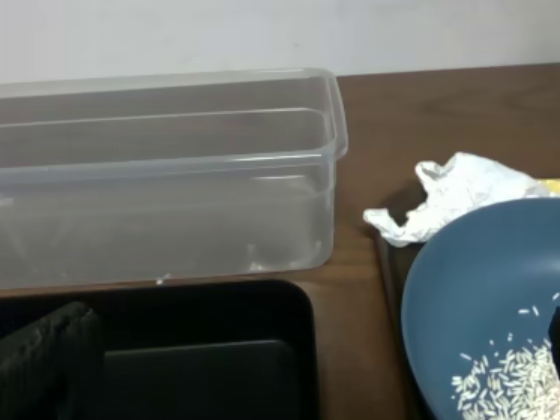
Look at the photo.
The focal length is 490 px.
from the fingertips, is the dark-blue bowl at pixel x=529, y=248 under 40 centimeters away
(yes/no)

Yes

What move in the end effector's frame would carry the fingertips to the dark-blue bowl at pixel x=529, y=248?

13.0 centimeters right, 11.7 centimeters down and 18.3 centimeters forward

